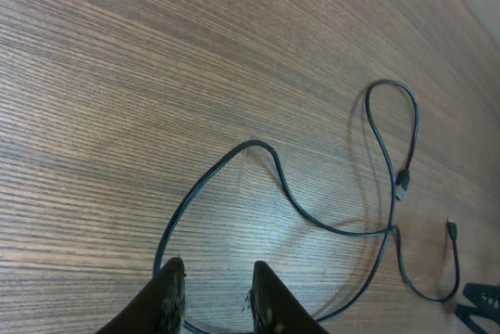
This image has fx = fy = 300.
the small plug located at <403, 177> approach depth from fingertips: 0.206 meters
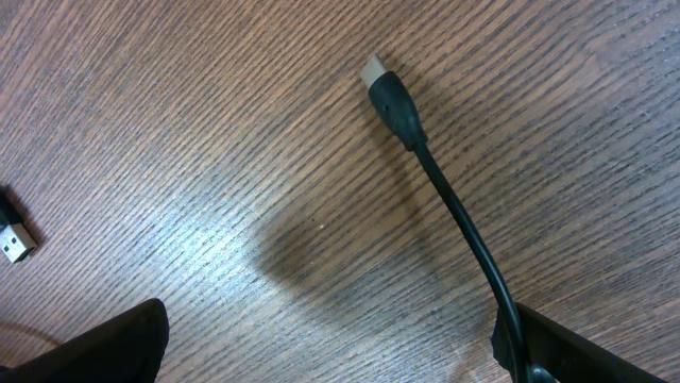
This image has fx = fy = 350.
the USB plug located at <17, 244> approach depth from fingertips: 0.045 meters
